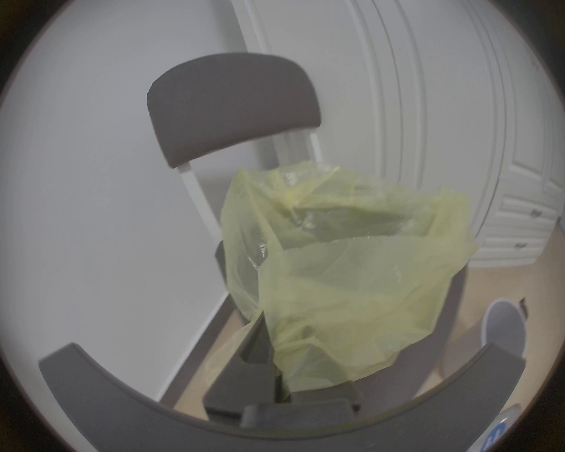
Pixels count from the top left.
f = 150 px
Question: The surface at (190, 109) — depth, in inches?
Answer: 8 in or so.

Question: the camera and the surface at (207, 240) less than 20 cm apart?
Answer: nope

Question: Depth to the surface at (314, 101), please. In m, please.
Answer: The surface at (314, 101) sits about 0.33 m away.

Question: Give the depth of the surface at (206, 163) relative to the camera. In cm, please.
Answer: The camera is 46 cm from the surface at (206, 163).

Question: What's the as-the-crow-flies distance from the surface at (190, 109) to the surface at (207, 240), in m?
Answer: Best guess: 0.41 m.

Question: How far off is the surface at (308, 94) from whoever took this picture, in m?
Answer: It's roughly 0.31 m from the lens.

